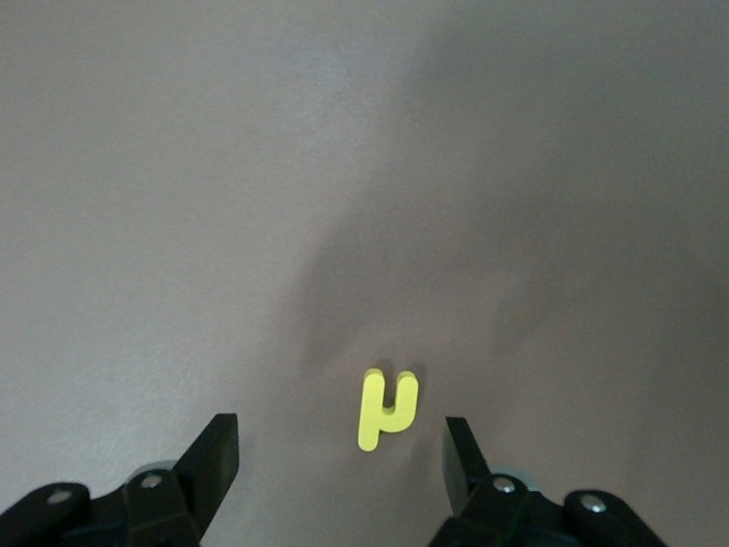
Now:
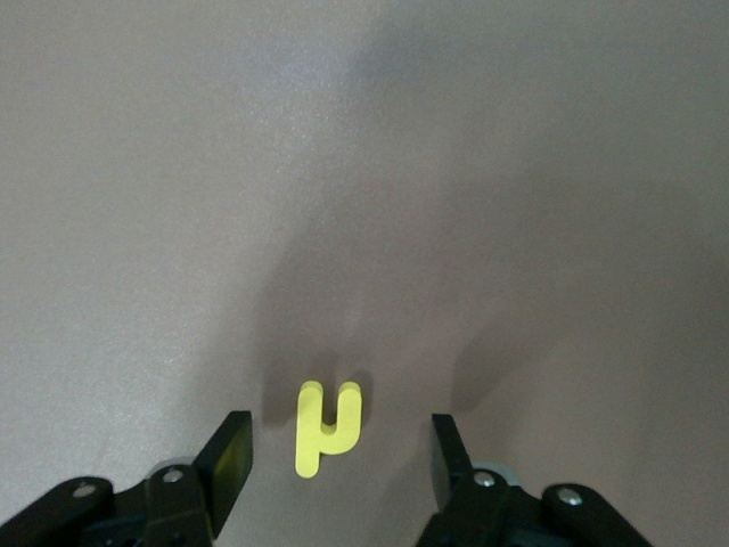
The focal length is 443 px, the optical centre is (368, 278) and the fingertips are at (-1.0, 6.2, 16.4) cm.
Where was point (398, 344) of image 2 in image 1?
[448, 341]
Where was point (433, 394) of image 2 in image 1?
[476, 386]
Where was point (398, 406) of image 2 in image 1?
[447, 394]
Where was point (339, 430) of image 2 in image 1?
[397, 411]
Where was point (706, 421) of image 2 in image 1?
[706, 422]
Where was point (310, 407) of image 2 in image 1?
[373, 391]
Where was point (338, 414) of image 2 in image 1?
[397, 398]
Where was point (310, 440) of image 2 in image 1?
[371, 419]
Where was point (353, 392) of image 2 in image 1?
[411, 379]
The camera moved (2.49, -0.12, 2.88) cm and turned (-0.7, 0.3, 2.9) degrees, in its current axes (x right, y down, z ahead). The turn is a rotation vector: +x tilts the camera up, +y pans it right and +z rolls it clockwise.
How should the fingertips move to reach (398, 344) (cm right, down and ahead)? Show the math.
In image 1: (448, 341)
Lens distortion: small
Without the rotation = (448, 341) rotated by (0.7, -0.3, -2.9) degrees = (448, 331)
Disparity in x = 448 − 398 = 50 px
Pixels from centre = 448 − 368 = 80 px
Depth = (focal length × move right − pixels from centre × move ahead) / disparity = (443 × 2.49 − 80 × 2.88) / 50 = (1103.07 − 230.4) / 50 = 872.67 / 50 = 17.5 cm
Right of the camera = (x − centre x) × depth / focal length = (398 − 368) × 17.5 / 443 = 1.2 cm
Down from the camera = (y − centre y) × depth / focal length = (344 − 278) × 17.5 / 443 = 2.6 cm
Offset = (right, down, depth) − fingertips = (1.2, 2.6, 17.5) − (-1.0, 6.2, 16.4) = (2.2, -3.6, 1.1) cm
If I closed now, would that point be between the fingertips? no
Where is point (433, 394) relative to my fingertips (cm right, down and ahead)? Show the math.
In image 1: (476, 386)
Lens distortion: small
Without the rotation = (476, 386) rotated by (0.7, -0.3, -2.9) degrees = (478, 375)
Disparity in x = 478 − 433 = 45 px
Pixels from centre = 478 − 368 = 110 px
Depth = (focal length × move right − pixels from centre × move ahead) / disparity = (443 × 2.49 − 110 × 2.88) / 45 = (1103.07 − 316.8) / 45 = 786.27 / 45 = 17.5 cm
Right of the camera = (x − centre x) × depth / focal length = (433 − 368) × 17.5 / 443 = 2.6 cm
Down from the camera = (y − centre y) × depth / focal length = (394 − 278) × 17.5 / 443 = 4.6 cm
Offset = (right, down, depth) − fingertips = (2.6, 4.6, 17.5) − (-1.0, 6.2, 16.4) = (3.6, -1.6, 1.1) cm
If I closed now, would that point be between the fingertips? maybe
